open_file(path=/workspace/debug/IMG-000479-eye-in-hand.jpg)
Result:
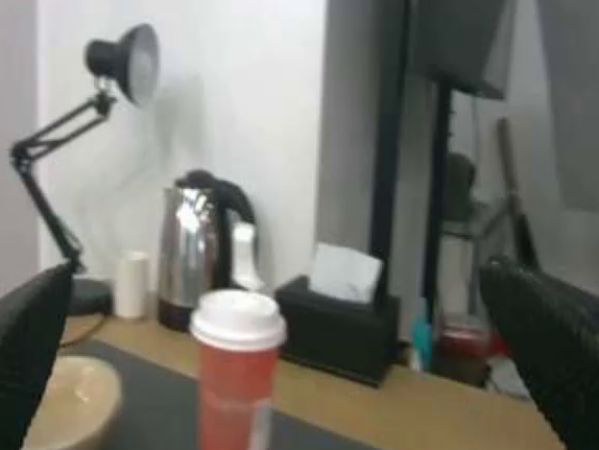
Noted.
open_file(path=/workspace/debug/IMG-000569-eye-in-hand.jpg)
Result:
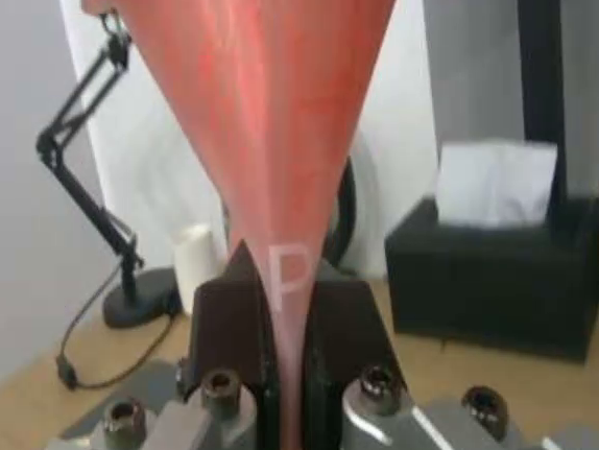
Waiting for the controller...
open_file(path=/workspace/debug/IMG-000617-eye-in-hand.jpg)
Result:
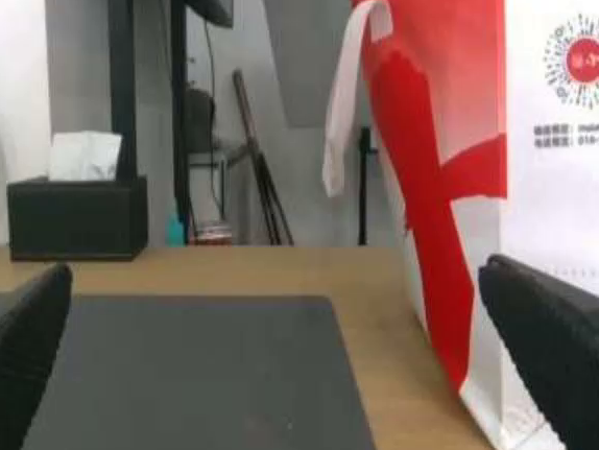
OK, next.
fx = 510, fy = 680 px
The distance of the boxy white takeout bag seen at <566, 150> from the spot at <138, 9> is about 1.126 m.
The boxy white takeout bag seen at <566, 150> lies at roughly 0.342 m from the camera.
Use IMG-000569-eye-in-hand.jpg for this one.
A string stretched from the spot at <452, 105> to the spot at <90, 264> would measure 0.935 m.
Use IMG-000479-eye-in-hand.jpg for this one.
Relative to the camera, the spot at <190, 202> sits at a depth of 0.981 m.
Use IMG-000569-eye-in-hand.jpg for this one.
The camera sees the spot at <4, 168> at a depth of 1.108 m.
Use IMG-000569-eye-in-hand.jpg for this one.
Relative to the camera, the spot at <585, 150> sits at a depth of 1.089 m.
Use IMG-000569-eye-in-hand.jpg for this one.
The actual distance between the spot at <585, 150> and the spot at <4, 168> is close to 1.254 m.
